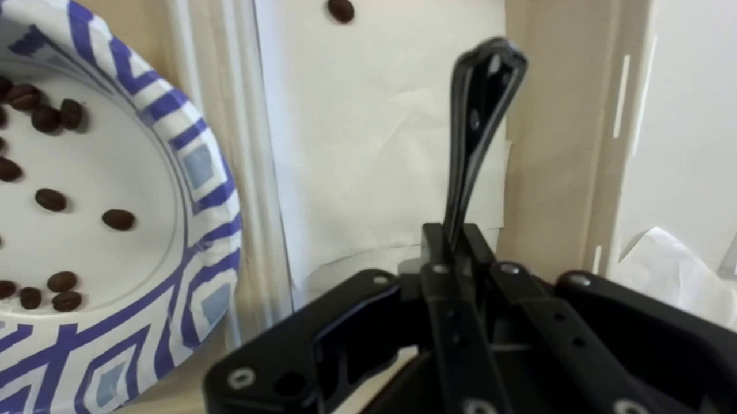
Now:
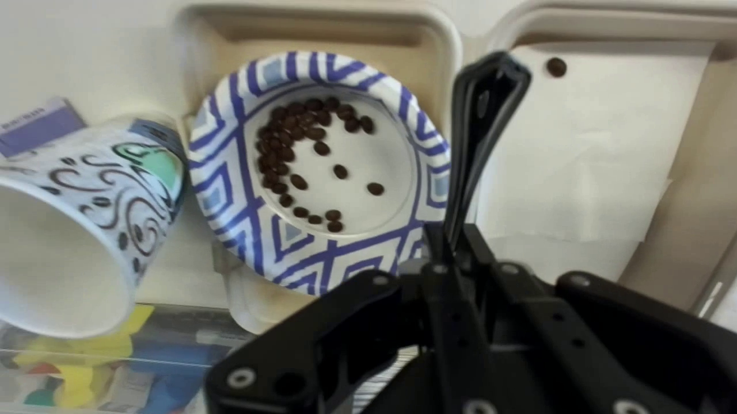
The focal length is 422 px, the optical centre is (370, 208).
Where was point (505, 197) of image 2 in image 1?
[326, 201]
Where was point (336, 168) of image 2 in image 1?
[43, 195]
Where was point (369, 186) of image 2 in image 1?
[109, 217]
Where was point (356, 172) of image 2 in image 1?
[80, 197]
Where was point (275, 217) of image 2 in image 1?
out of view
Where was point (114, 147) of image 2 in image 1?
out of view
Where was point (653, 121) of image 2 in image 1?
hidden
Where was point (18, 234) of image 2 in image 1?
out of view
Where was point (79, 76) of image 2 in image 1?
out of view
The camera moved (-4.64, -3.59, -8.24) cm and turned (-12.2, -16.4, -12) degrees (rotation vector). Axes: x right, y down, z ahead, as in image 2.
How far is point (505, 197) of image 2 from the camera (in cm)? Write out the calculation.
Match in image 1: (326, 201)
Lens distortion: small
Corrected for the turn = (326, 201) rotated by (12.2, 16.4, 12) degrees = (460, 112)
Parallax in y = 112 - 197 = -85 px
Pixels from centre = 112 - 208 = -96 px
Depth = (focal length × move down - pixels from centre × move ahead) / parallax = (422 × (-3.59) - (-96) × (-8.24)) / (-85) = (-1514.98 - 791.04) / (-85) = -2306.02 / (-85) = 27.1 cm
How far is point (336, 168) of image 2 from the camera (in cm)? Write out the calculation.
Match in image 1: (43, 195)
Lens distortion: small
Corrected for the turn = (43, 195) rotated by (12.2, 16.4, 12) degrees = (212, 63)
Parallax in x = 212 - 336 = -124 px
Pixels from centre = 212 - 370 = -158 px
Depth = (focal length × move right - pixels from centre × move ahead) / parallax = (422 × (-4.64) - (-158) × (-8.24)) / (-124) = (-1958.08 - 1301.92) / (-124) = -3260 / (-124) = 26.3 cm
